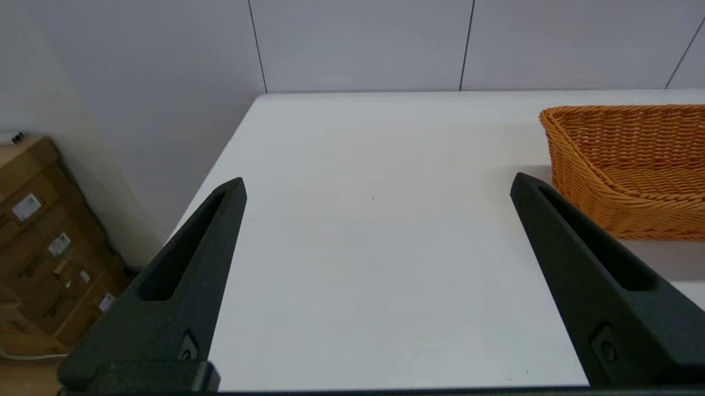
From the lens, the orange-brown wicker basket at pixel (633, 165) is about forty-seven centimetres away.
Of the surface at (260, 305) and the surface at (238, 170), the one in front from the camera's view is the surface at (260, 305).
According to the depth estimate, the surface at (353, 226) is forty-one centimetres from the camera.
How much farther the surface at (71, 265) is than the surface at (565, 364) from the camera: sixty-six centimetres.
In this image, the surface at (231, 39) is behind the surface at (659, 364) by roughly fifty-six centimetres.
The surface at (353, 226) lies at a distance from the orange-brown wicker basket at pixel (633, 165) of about thirty-nine centimetres.
